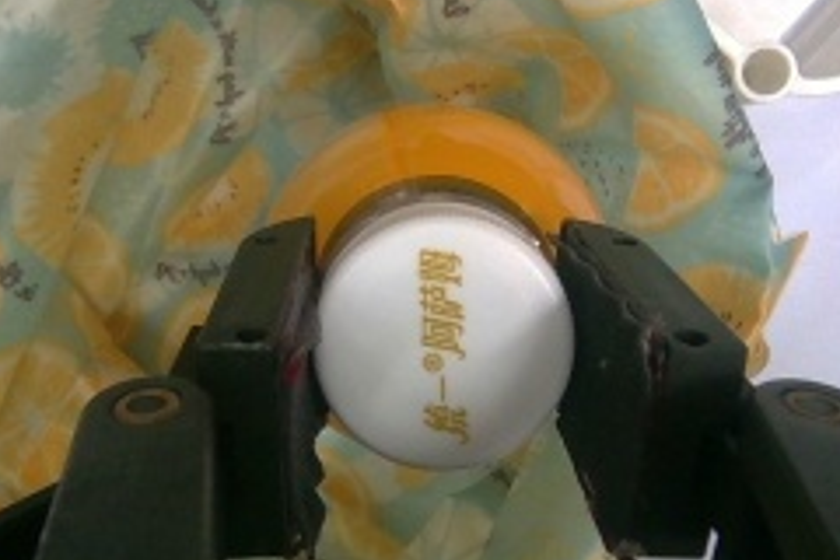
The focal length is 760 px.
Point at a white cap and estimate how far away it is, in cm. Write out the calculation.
Position in the image: (446, 320)
Edge pixels: (444, 201), (444, 467)
Size in the image = 467 - 201 = 266 px
Physical size: about 3.3 cm
Distance = focal length * physical size / size in the image = 760 * 3.3 / 266 = 9.4 cm
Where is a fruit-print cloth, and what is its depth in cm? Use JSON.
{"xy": [117, 22], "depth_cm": 15.1}
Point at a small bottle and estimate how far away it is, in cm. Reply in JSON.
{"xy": [467, 194], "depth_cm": 9.8}
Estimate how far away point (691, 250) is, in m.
0.166
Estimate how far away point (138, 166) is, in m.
0.228
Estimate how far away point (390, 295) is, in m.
0.091
